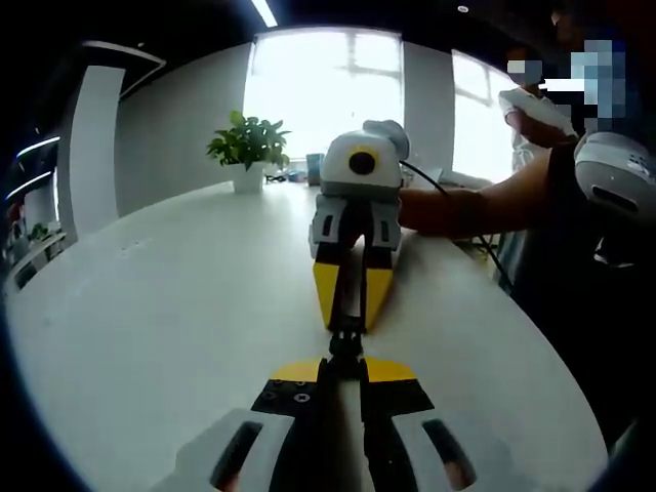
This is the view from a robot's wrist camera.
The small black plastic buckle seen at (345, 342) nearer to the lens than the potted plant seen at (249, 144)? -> Yep.
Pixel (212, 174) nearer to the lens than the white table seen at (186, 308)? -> Nope.
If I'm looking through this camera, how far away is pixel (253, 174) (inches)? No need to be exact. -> Estimated at 32 inches.
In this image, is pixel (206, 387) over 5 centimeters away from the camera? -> Yep.
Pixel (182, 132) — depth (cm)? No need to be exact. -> Approximately 177 centimeters.
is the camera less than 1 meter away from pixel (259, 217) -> Yep.
